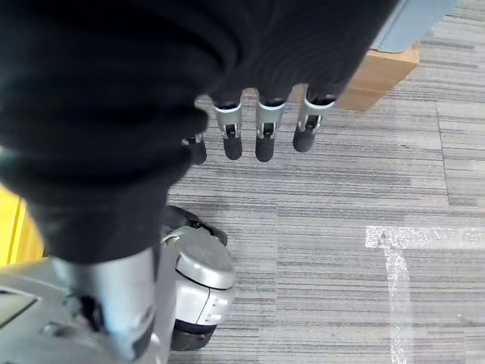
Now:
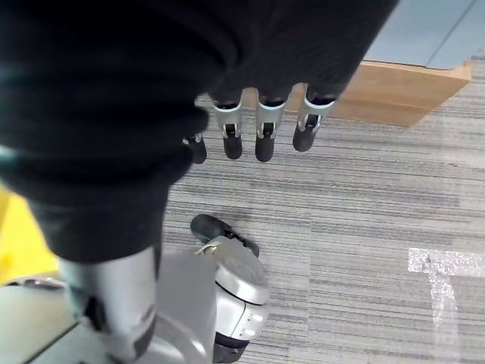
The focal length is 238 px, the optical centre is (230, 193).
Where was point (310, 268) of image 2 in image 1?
[277, 251]
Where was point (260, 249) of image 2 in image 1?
[228, 236]
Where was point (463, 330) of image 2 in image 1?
[415, 297]
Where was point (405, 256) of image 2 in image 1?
[362, 234]
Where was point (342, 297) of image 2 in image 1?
[307, 276]
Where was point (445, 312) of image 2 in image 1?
[399, 283]
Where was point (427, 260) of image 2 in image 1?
[382, 236]
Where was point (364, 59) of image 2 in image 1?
hidden
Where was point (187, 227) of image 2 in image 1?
hidden
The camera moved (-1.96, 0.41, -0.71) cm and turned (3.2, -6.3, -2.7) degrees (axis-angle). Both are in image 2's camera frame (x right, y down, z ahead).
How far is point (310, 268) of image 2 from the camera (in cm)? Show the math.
In image 1: (277, 251)
Lens distortion: small
With the camera's turn undone = (277, 251) rotated by (-3.2, 6.3, 2.7) degrees = (303, 270)
Parallax in x = 303 - 310 = -7 px, too small to triangulate
Depth ~ 59.3 cm
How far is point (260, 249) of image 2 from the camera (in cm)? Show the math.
In image 1: (228, 236)
Lens distortion: small
With the camera's turn undone = (228, 236) rotated by (-3.2, 6.3, 2.7) degrees = (252, 251)
Parallax in x = 252 - 260 = -8 px, too small to triangulate
Depth ~ 60.5 cm
